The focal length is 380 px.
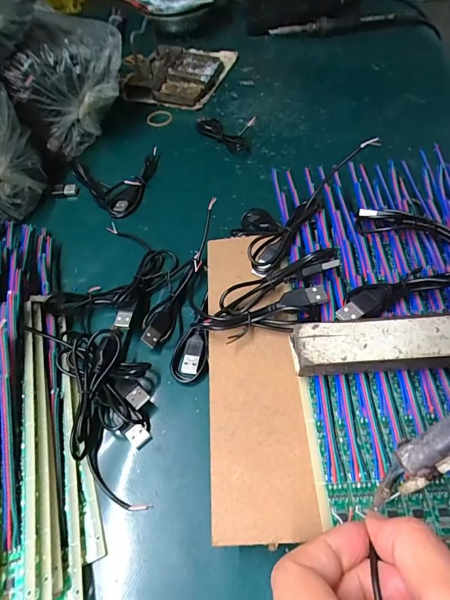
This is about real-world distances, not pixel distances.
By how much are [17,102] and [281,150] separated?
283 mm

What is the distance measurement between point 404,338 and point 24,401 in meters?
0.238

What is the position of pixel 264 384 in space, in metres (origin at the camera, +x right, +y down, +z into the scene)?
(0.024, 0.051, 0.229)

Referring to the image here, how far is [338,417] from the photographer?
213 mm

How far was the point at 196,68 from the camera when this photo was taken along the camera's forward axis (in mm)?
539

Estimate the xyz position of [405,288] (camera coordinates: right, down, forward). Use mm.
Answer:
(115, -8, 240)

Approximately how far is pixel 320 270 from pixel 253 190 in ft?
0.573

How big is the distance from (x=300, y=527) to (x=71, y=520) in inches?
5.24

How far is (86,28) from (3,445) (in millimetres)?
441

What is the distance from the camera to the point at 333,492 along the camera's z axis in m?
0.191

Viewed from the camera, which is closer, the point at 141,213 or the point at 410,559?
the point at 410,559

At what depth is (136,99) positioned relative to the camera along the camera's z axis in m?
0.512

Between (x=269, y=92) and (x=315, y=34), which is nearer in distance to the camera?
(x=269, y=92)

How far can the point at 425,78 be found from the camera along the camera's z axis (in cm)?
61.8

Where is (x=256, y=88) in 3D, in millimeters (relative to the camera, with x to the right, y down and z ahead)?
(43, -287, 514)

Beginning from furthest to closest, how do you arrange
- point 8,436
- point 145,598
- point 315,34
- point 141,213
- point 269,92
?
point 315,34
point 269,92
point 141,213
point 8,436
point 145,598

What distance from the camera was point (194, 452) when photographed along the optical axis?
0.243 m

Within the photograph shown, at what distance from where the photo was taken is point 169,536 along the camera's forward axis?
216 mm

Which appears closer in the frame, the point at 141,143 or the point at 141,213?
the point at 141,213

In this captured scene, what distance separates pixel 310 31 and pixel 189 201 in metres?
0.414

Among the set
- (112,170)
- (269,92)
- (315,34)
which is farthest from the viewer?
(315,34)

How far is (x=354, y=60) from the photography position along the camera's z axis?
561 millimetres

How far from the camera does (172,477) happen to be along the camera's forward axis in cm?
23.6
